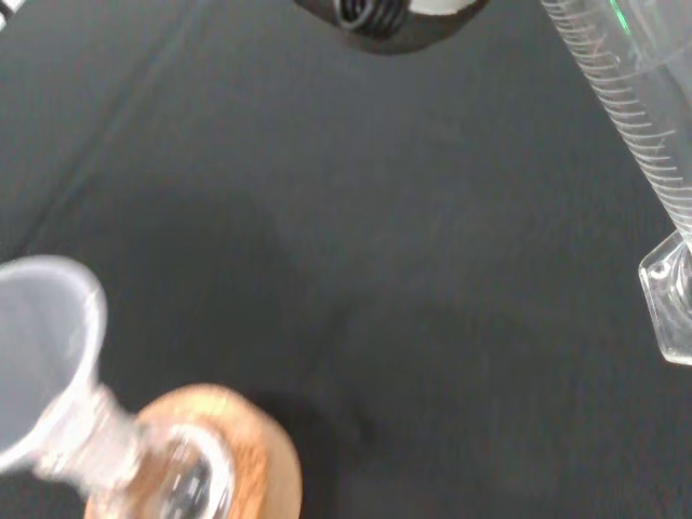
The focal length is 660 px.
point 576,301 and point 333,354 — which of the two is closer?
point 576,301

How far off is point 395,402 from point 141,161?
0.247 metres

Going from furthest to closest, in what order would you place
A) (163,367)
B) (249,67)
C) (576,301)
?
(249,67) → (163,367) → (576,301)

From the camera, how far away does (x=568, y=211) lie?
285 mm

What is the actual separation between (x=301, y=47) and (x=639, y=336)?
0.278 meters

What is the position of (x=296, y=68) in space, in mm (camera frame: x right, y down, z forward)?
(-33, -120, 413)

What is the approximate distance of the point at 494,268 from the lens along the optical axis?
283mm

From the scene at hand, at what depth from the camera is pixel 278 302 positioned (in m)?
0.318

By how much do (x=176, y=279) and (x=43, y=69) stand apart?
0.291 metres

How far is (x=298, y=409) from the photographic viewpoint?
282mm

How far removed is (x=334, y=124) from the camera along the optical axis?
37.2cm

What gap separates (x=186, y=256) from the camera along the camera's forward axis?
360 mm

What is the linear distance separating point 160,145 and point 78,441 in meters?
0.261

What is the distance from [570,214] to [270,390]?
151 millimetres

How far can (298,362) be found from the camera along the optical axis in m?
0.295

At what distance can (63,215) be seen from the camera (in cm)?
42.2

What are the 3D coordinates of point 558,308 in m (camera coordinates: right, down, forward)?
(0.083, 0.019, 0.262)

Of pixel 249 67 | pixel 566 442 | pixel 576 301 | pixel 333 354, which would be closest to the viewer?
pixel 566 442

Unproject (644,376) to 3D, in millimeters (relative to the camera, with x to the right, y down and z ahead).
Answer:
(105, 41, 237)

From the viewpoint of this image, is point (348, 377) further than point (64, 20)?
No

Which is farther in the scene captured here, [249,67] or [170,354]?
[249,67]

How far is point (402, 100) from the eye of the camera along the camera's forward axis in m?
0.361

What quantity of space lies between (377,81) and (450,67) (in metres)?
0.042
